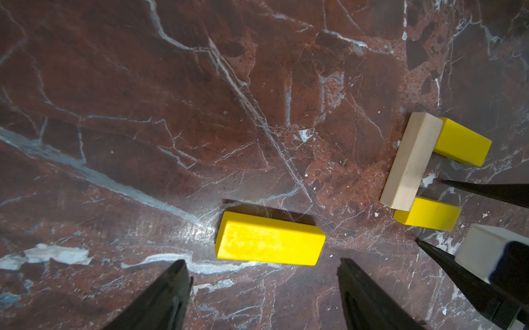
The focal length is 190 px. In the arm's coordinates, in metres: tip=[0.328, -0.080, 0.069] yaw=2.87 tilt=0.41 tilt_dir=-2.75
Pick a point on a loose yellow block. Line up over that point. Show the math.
Loose yellow block: at (270, 240)
Going straight down, the gripper lands at: (244, 224)
Gap right in the picture: about 0.020 m
Gap up in the picture: about -0.016 m
Picture right, in the arm's axes = (cos(yaw), sin(yaw)) = (cos(2.87), sin(2.87)) = (-0.963, 0.268)
Picture up, in the arm's axes = (-sin(yaw), cos(yaw)) = (-0.268, -0.963)
Move = gap right * picture right + gap up * picture up = 0.020 * (-0.963, 0.268) + (-0.016) * (-0.268, -0.963) = (-0.015, 0.021) m
Goal = tip + move = (0.328, -0.080) + (-0.015, 0.021) = (0.313, -0.059) m
Length of the move = sqrt((-0.015)^2 + 0.021^2) = 0.026 m
Already lined up (within 0.02 m)? 0.026 >= 0.02, so no
